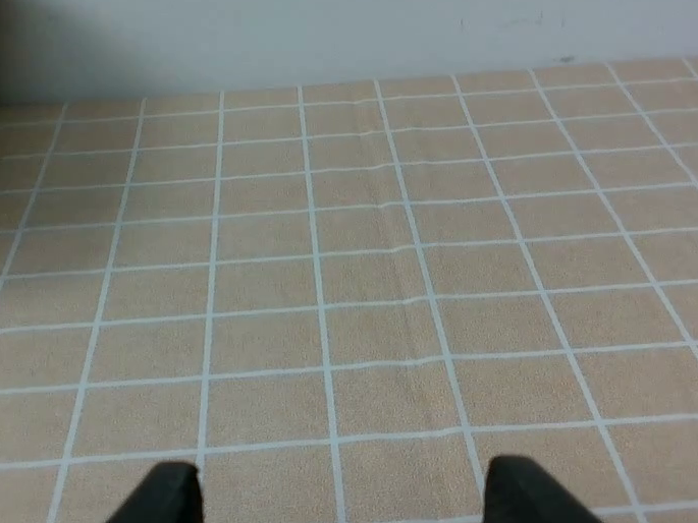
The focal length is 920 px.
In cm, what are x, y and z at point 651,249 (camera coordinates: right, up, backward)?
(13.7, 0.5, -42.6)

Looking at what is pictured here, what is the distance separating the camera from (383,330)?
15.05 inches

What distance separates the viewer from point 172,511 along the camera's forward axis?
0.323ft

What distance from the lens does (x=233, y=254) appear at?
0.432 m

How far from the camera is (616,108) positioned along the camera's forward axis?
54.7 centimetres

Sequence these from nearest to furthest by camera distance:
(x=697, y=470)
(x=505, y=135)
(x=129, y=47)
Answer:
1. (x=697, y=470)
2. (x=505, y=135)
3. (x=129, y=47)

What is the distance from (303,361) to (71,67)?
0.301 m

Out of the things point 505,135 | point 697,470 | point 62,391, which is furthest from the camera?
point 505,135

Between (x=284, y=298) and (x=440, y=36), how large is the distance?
0.824 ft

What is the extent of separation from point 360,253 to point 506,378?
0.340 feet

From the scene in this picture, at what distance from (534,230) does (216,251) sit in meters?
0.151

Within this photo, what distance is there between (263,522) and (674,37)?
439 millimetres

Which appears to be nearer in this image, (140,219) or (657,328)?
(657,328)

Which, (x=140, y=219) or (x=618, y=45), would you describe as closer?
(x=140, y=219)

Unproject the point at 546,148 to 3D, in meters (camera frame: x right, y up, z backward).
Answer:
(0.107, 0.062, -0.511)

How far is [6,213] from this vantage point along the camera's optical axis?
0.466m

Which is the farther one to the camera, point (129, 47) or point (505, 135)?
point (129, 47)

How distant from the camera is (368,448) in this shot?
32.8cm

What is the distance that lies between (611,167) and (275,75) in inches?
8.55

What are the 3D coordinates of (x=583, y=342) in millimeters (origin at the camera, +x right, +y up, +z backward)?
(93, -32, -373)

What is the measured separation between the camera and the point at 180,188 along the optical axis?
1.591 ft

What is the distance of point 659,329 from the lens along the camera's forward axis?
14.93 inches

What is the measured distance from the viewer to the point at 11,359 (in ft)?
1.219
